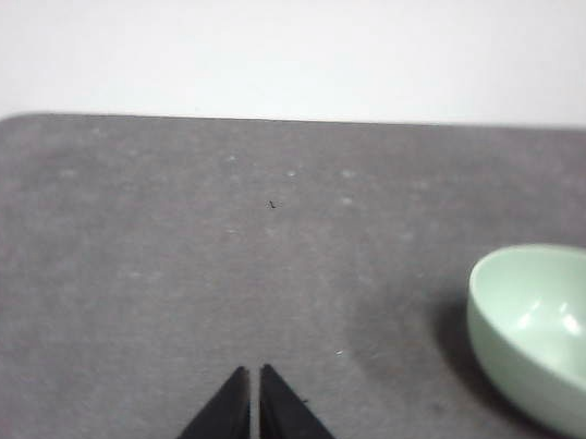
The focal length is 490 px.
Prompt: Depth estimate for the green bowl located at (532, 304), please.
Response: 0.318 meters

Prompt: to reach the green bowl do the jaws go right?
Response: yes

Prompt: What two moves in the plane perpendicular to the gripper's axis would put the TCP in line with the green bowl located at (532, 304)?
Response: right 0.176 meters; down 0.066 meters

